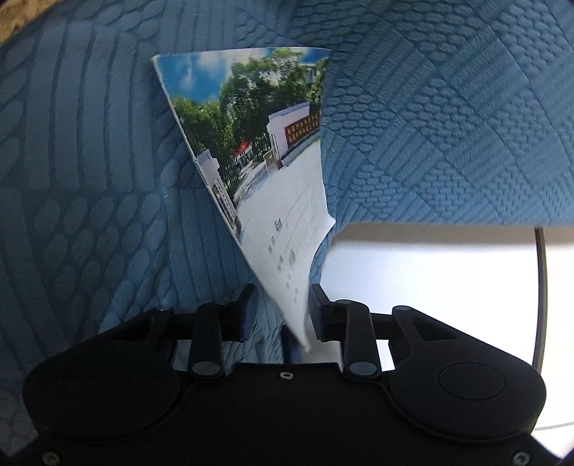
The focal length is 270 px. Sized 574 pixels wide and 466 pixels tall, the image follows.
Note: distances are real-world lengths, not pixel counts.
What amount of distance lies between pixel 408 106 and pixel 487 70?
0.271ft

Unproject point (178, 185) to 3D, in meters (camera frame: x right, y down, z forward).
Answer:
(-0.048, -0.019, 0.113)

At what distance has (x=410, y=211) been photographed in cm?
29.2

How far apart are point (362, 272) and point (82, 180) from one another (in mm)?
395

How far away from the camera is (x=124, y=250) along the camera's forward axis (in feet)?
0.300

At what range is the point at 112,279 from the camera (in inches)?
3.41

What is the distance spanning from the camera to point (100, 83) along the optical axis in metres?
0.070

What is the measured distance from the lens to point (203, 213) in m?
0.133

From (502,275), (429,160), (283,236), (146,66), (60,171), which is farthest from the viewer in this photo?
(502,275)

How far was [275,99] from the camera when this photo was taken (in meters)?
0.174

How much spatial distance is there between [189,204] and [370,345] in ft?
0.321

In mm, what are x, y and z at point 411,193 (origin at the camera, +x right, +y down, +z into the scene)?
(141, -38, 273)

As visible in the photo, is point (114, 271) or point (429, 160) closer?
point (114, 271)

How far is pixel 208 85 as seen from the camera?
11.8 cm

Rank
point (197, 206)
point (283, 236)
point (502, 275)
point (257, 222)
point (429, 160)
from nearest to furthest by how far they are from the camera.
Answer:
point (197, 206) → point (257, 222) → point (283, 236) → point (429, 160) → point (502, 275)

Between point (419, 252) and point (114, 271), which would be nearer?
point (114, 271)

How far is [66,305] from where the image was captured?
0.068m

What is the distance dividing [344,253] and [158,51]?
0.394 m

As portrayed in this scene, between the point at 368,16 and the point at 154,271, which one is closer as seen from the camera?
the point at 154,271

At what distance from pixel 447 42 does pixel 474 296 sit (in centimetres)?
34.3

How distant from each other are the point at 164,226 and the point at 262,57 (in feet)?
0.423

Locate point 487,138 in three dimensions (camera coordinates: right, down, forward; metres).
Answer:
(0.186, -0.082, 0.184)

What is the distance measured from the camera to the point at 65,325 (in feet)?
0.219
